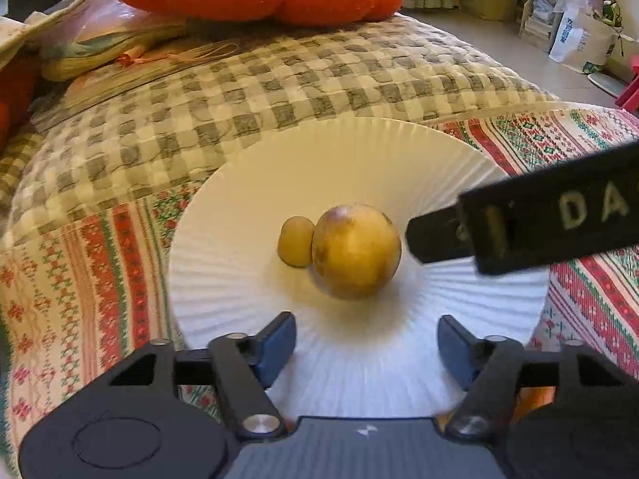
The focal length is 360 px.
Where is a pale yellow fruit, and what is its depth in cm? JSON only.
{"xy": [357, 243], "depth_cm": 18.5}
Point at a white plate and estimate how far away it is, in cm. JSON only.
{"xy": [362, 359], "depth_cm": 16.6}
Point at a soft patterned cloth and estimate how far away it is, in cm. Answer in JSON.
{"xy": [82, 292], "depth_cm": 20.3}
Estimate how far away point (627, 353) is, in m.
0.185
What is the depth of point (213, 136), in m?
0.239
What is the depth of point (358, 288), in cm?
19.0
